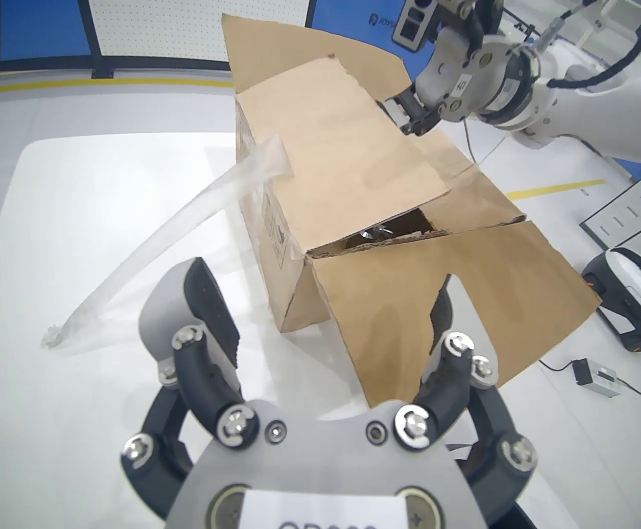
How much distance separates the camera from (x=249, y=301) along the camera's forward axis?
0.302 metres

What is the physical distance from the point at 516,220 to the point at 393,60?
31.9cm

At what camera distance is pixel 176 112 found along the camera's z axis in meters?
1.498

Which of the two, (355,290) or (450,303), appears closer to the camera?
(450,303)

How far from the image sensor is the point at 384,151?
20.2cm

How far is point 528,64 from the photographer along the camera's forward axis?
18.4 cm

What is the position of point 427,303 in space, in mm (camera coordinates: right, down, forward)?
(72, 27, 167)

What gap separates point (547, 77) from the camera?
0.190 metres

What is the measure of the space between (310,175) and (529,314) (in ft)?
0.719

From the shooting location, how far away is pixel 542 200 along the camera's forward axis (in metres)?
2.220

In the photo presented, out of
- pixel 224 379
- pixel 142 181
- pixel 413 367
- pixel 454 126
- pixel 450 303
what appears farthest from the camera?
pixel 454 126

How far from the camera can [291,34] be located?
29.8cm

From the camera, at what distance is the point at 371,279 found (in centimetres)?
16.5

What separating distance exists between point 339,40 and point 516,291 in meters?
0.401

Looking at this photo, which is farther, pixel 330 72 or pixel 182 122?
pixel 182 122

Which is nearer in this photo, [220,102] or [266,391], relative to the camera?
[266,391]

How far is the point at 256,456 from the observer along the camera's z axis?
54 mm

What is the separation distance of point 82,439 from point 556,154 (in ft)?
16.663

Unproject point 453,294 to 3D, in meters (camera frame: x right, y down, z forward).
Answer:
(0.057, 0.013, 0.106)

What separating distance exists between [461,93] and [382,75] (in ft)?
0.727

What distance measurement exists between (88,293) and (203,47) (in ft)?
7.443

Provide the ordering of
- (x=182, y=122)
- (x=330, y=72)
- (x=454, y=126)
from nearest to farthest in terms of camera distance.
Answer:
(x=330, y=72) → (x=182, y=122) → (x=454, y=126)

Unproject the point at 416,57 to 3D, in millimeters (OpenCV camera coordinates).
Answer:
(917, -2107, 2318)
